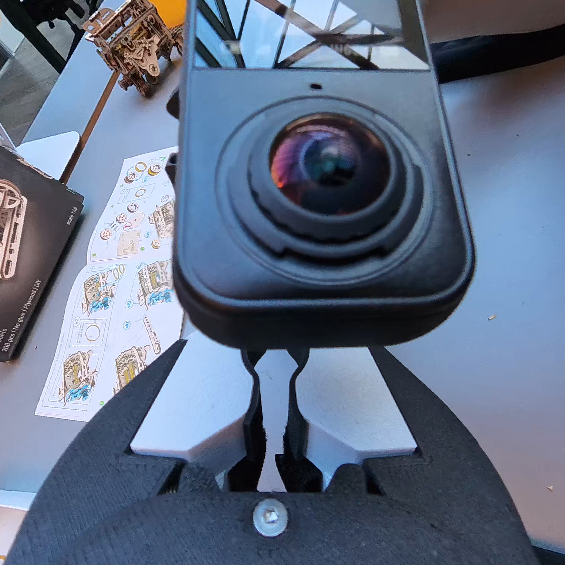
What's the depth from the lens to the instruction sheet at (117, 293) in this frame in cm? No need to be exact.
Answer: 28 centimetres
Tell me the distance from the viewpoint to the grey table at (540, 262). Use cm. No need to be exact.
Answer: 19 centimetres
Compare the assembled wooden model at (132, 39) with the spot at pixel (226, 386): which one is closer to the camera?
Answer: the spot at pixel (226, 386)
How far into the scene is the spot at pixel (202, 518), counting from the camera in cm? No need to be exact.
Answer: 5 centimetres
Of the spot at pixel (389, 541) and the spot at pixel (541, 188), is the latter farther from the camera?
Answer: yes
